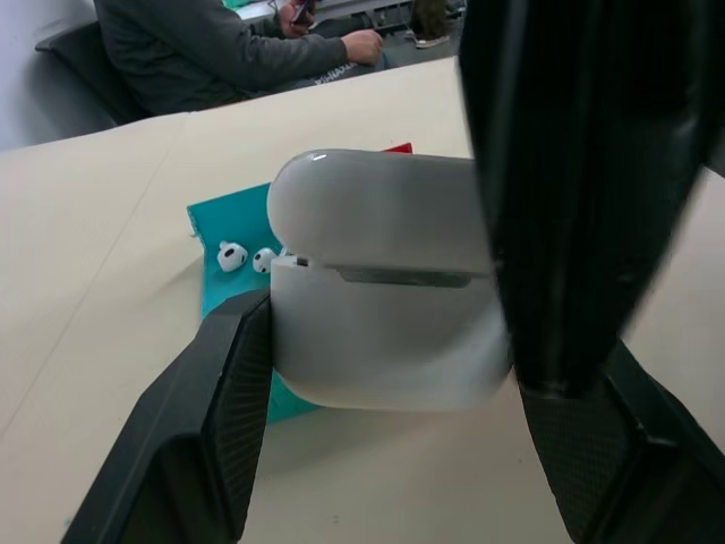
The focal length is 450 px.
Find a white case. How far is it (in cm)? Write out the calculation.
Location: (385, 306)
Edge pixels: (384, 152), (394, 409)
Span in the image = √((394 - 384)² + (409 - 152)²) = 257 px
True span ≈ 4.8 cm
Depth = focal length · true span / span in the image = 450 · 4.8 / 257 = 8.4 cm
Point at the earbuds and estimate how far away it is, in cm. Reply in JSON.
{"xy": [241, 256], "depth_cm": 28.2}
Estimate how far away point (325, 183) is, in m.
0.077
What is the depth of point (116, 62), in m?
0.877
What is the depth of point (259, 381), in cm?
8.0
